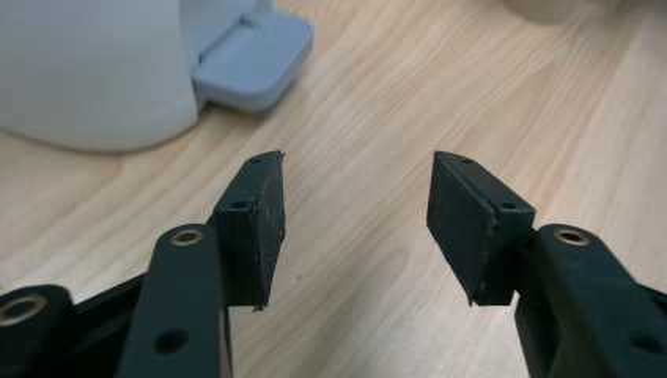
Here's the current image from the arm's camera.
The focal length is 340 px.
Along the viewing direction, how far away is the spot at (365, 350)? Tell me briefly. Somewhere near 12.4 cm.
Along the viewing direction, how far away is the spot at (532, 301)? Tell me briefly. Somewhere near 7.3 cm.
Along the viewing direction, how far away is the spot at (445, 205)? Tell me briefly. Somewhere near 10.0 cm.
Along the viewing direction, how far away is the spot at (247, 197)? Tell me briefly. Somewhere near 8.1 cm.
